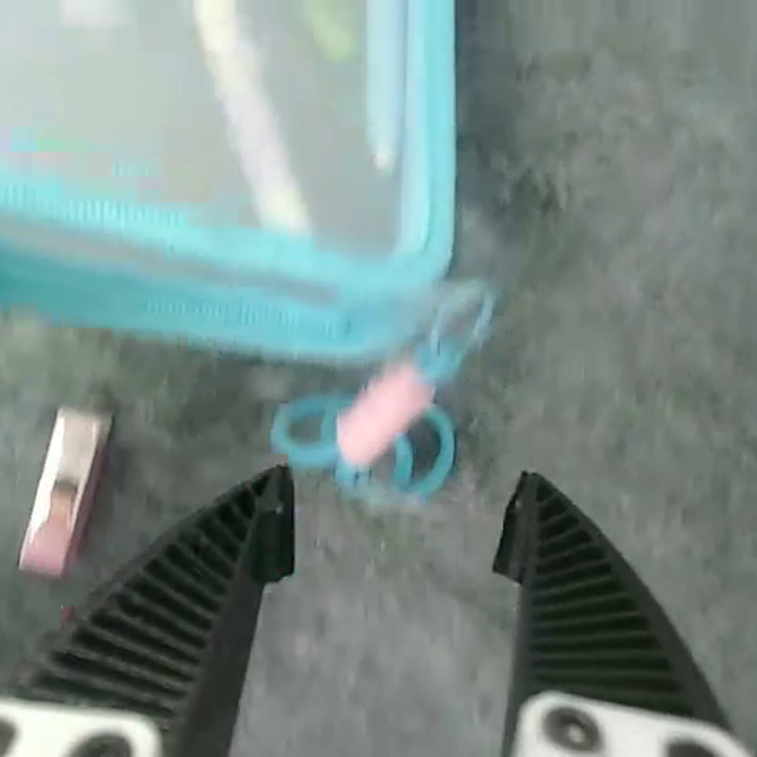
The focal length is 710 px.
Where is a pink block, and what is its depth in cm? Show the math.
Pixel: (60, 494)
Opposite edges: (44, 574), (86, 410)
Apparent size = √((86 - 44)² + (574 - 410)²) = 169 px
Real size ≈ 6.0 cm
Distance from the camera = focal length · real size / apparent size = 710 · 6.0 / 169 = 25.2 cm
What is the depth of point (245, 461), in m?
0.26
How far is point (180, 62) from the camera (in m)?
0.18
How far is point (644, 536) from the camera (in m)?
0.27
